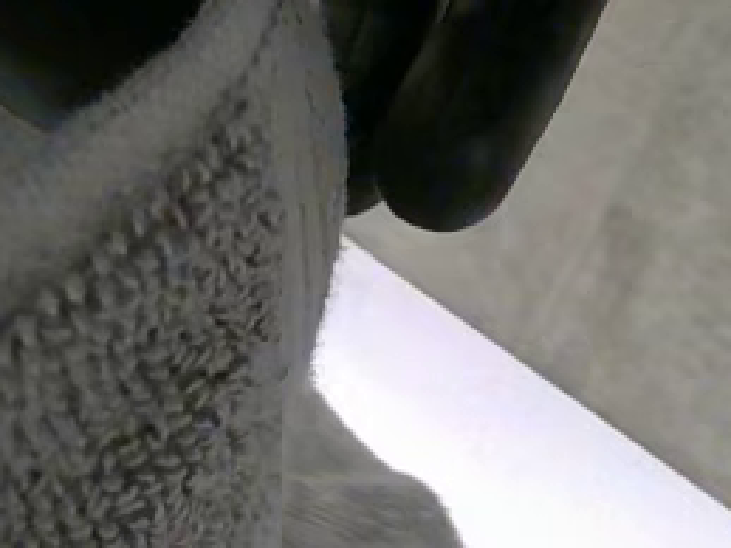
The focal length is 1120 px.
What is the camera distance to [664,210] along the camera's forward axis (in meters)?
0.676

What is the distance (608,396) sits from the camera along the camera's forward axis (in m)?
0.696

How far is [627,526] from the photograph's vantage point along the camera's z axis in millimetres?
582

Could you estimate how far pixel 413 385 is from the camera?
0.638 m

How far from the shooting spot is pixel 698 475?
25.84 inches

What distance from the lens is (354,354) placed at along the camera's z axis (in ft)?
2.117

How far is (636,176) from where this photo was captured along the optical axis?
0.689 metres

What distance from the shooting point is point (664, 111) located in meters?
0.678
